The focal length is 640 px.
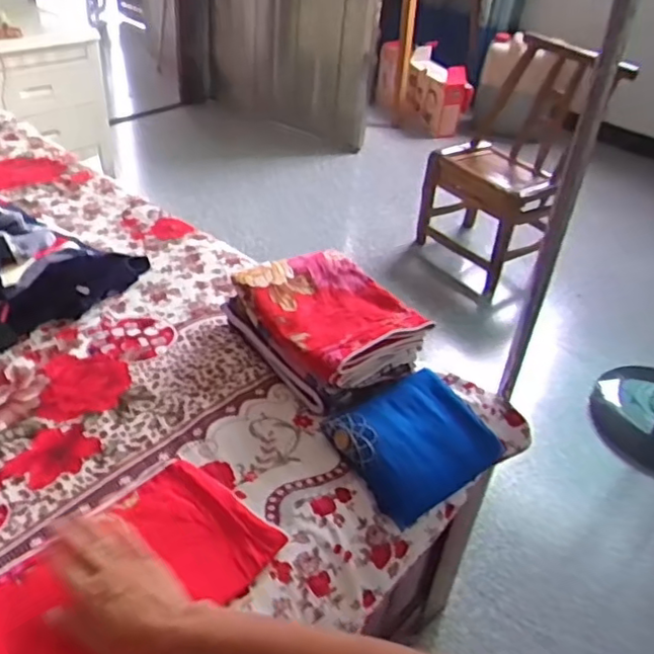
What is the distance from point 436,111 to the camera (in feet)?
7.911

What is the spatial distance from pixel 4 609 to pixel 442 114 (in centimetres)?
225.7

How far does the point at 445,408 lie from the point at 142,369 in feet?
1.226

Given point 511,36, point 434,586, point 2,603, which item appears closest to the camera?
point 2,603

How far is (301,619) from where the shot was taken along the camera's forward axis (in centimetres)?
57.2

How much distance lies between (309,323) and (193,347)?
0.170 metres

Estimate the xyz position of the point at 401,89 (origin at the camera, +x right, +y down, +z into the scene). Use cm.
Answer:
(29.1, -92.8, 248.2)

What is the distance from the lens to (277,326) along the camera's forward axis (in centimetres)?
76.0

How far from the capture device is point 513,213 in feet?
5.369

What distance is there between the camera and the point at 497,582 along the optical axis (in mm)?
1106

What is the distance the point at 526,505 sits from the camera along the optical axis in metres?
1.236

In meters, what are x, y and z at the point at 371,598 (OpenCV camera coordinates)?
(0.043, 0.263, 0.614)

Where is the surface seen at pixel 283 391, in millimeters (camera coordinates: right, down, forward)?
(-53, 79, 777)

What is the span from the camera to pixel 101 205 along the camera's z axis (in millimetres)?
1118

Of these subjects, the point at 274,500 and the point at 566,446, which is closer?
the point at 274,500

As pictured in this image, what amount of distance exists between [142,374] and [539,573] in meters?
0.786

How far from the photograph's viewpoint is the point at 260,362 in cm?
81.2

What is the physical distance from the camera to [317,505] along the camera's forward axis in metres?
0.640

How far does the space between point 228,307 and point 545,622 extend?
74.6cm

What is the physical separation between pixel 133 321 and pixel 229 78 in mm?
1900

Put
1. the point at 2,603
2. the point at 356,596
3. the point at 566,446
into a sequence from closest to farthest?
the point at 2,603, the point at 356,596, the point at 566,446

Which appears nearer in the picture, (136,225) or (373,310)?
(373,310)

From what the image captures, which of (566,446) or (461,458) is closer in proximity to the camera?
(461,458)
